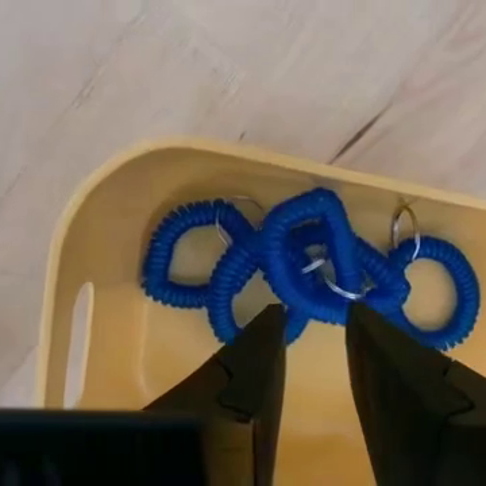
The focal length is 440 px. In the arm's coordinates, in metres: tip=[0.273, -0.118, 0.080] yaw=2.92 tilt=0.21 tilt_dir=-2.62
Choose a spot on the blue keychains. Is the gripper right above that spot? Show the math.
Blue keychains: at (313, 257)
Where the gripper would land: (260, 261)
Gap right in the picture ≈ 0.024 m
Gap up in the picture ≈ -0.001 m
Picture right, in the arm's axes = (cos(yaw), sin(yaw)) = (cos(2.92), sin(2.92)) = (-0.976, 0.220)
Picture up, in the arm's axes = (-sin(yaw), cos(yaw)) = (-0.220, -0.976)
Move = gap right * picture right + gap up * picture up = 0.024 * (-0.976, 0.220) + (-0.001) * (-0.220, -0.976) = (-0.023, 0.006) m
Goal = tip + move = (0.273, -0.118) + (-0.023, 0.006) = (0.250, -0.112) m
Length of the move = sqrt((-0.023)^2 + 0.006^2) = 0.024 m
Lined up (within 0.02 m)? 0.024 >= 0.02, so no
